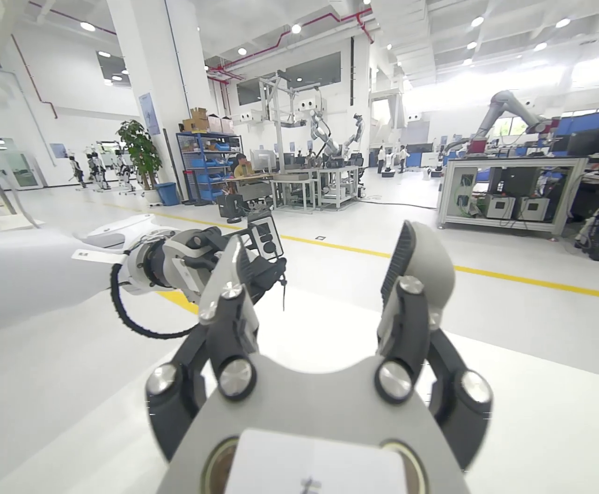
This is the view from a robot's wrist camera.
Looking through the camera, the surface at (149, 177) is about 15 feet away.
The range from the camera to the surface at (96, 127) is 19 feet.
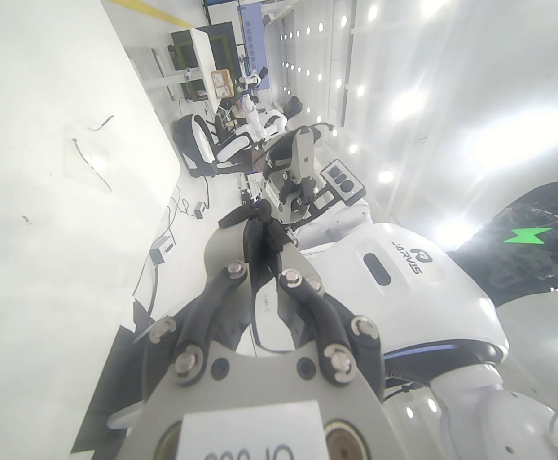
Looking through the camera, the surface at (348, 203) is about 1 foot away.
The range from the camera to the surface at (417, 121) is 11 feet.
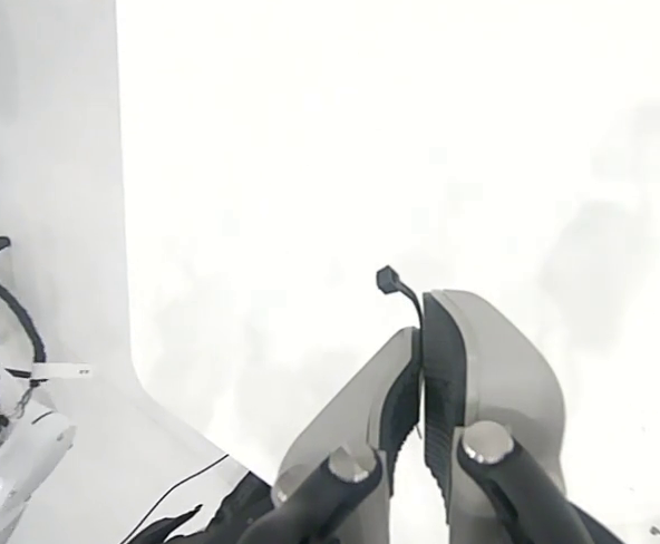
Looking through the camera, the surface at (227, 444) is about 2 feet away.
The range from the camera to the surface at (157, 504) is 7 feet.
